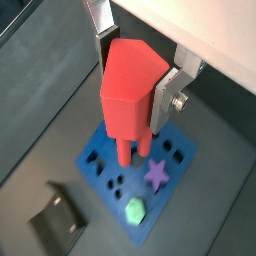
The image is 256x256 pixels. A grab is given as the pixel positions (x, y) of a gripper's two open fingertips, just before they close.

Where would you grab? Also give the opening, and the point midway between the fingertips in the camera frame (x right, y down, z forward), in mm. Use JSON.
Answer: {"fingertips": [[67, 220], [70, 186]], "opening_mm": 65, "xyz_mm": [-152, 152, 420]}

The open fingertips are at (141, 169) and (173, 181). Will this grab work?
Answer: Yes

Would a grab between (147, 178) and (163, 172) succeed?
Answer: No

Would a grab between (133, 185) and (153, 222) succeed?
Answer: No

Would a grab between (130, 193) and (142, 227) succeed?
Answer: Yes

